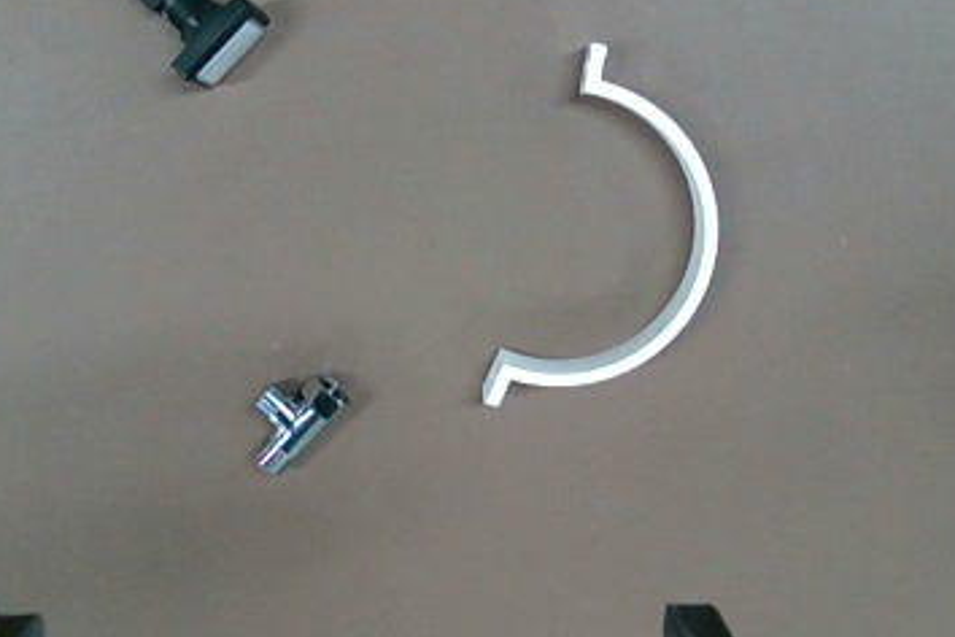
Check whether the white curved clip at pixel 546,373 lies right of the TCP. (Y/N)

Y.

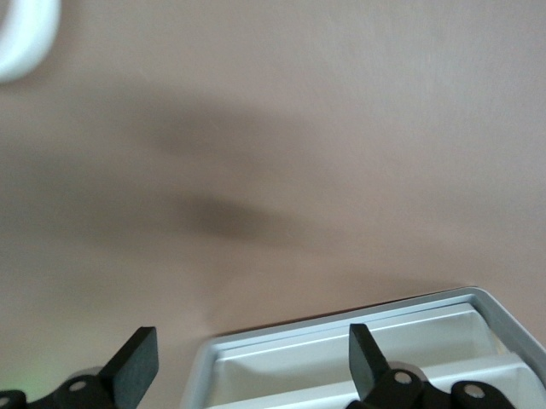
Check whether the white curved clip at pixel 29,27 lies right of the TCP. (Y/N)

N.

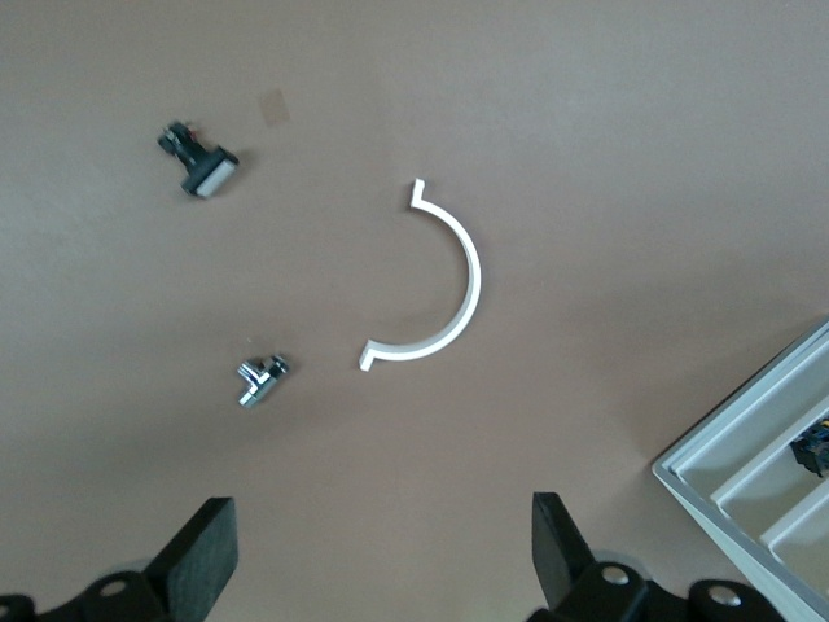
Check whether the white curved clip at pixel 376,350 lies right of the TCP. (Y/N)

N.

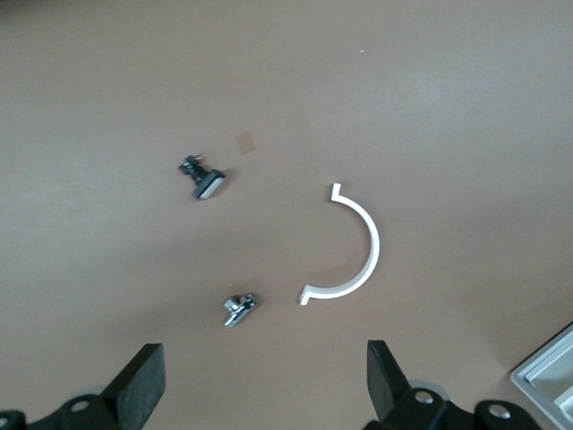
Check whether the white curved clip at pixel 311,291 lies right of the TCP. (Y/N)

Y.

